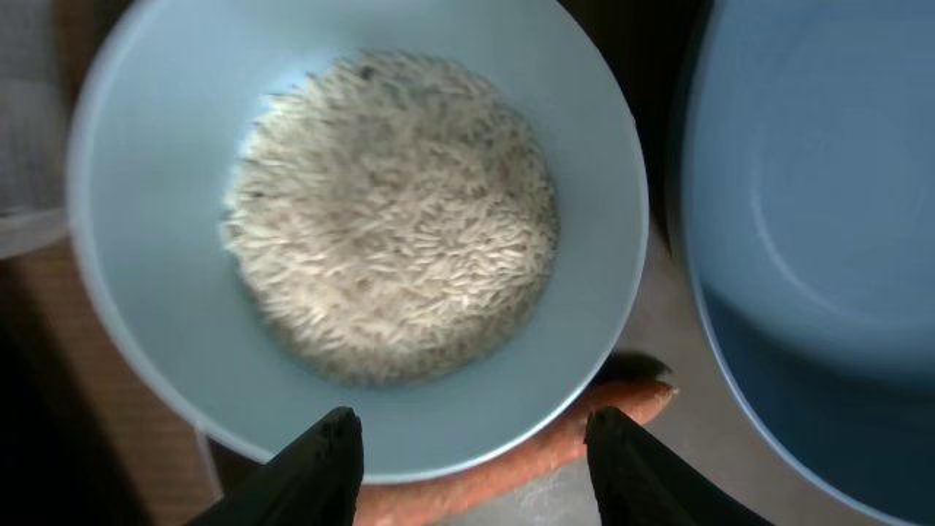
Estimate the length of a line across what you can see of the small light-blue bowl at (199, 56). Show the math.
True size ≈ 12.0 cm
Edges: (75, 241), (646, 241)
Size in pixels = 646 − 75 = 571 px
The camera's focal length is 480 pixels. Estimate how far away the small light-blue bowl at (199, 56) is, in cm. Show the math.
Distance from the camera = focal length × true size / size in pixels = 480 × 12.0 / 571 = 10.1 cm
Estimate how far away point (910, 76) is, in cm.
14.0
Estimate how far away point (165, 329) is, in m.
0.113
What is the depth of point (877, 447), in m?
0.136
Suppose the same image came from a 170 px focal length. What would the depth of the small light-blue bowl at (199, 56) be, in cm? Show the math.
Distance from the camera = focal length × true size / size in pixels = 170 × 12.0 / 571 = 3.6 cm
